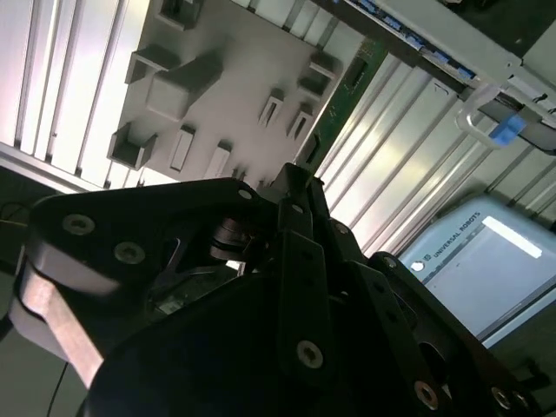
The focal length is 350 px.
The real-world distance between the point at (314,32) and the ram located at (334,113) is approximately 23.4 centimetres.
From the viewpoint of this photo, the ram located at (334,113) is 16.3 centimetres away.
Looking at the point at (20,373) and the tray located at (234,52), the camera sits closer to the tray located at (234,52).
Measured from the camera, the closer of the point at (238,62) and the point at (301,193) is the point at (301,193).
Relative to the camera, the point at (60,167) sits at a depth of 45.2 centimetres.
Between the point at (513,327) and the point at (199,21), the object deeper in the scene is the point at (513,327).
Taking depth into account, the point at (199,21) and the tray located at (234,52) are 4.6 centimetres apart.
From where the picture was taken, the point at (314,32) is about 35.4 centimetres away.
